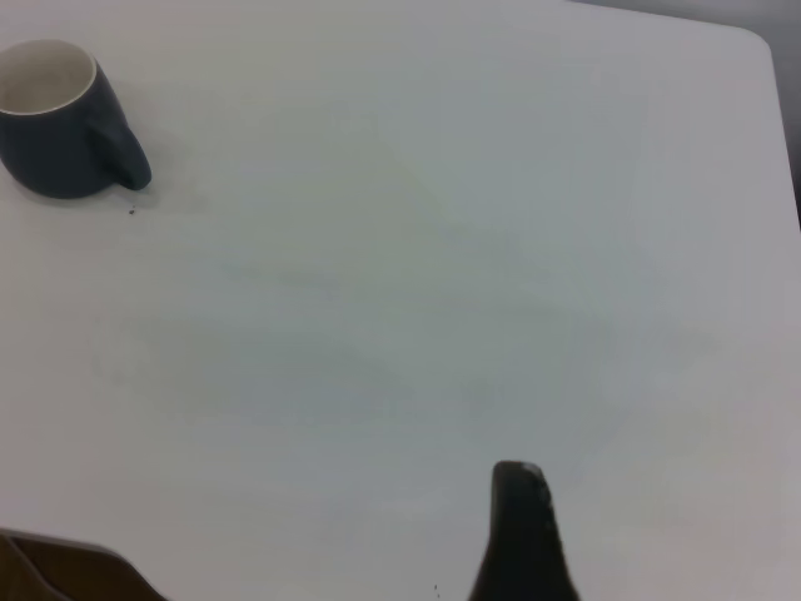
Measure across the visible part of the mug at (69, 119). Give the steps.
Physical size ≈ 11.1 cm
Opposite edges: (59, 40), (79, 196)
Size in the image = √((79 − 59)² + (196 − 40)²) = 157 px
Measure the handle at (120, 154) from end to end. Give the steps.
Physical size ≈ 5.7 cm
Opposite edges: (103, 122), (139, 189)
Size in the image = √((139 − 103)² + (189 − 122)²) = 76 px
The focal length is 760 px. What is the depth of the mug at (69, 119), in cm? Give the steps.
Distance = focal length × physical size / size in the image = 760 × 11.1 / 157 = 53.7 cm
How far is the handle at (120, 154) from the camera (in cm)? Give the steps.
Distance = focal length × physical size / size in the image = 760 × 5.7 / 76 = 57.0 cm
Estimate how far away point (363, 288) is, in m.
0.555
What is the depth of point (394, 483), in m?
0.480
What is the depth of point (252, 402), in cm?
50.4
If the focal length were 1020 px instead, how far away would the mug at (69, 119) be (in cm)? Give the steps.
Distance = focal length × physical size / size in the image = 1020 × 11.1 / 157 = 72.1 cm
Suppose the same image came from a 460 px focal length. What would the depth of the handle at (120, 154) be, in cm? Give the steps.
Distance = focal length × physical size / size in the image = 460 × 5.7 / 76 = 34.5 cm
